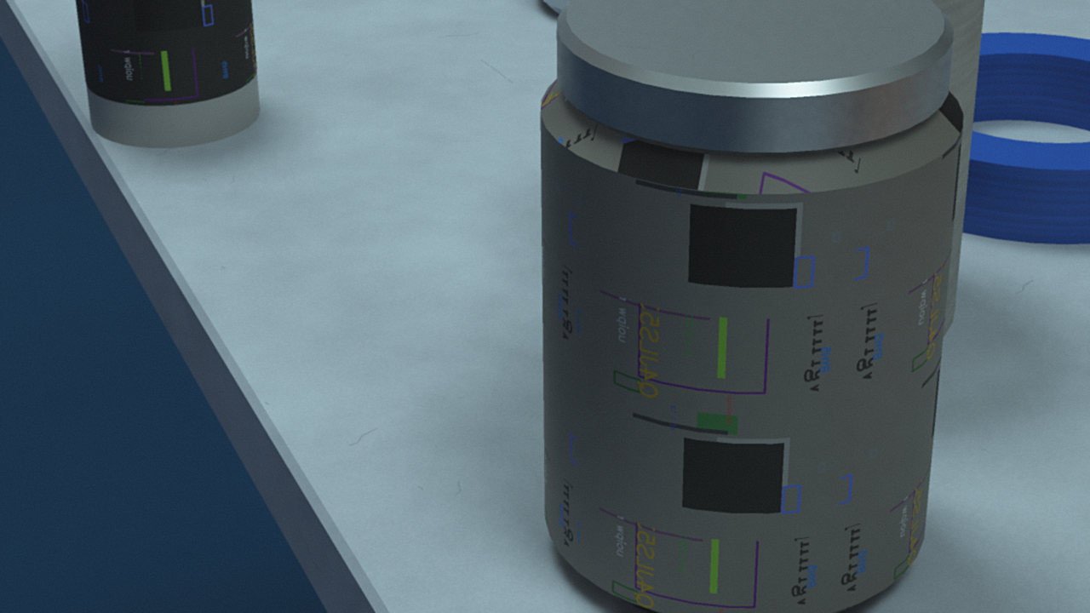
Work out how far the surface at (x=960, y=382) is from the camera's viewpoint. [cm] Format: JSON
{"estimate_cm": 52}
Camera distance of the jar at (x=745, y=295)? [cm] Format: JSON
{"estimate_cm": 39}
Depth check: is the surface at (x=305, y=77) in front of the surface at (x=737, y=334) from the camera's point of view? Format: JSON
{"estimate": false}
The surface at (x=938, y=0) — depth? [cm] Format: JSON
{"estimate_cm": 49}
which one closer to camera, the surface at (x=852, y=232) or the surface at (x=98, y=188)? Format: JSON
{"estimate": "surface at (x=852, y=232)"}
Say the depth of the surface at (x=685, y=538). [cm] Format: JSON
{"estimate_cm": 42}
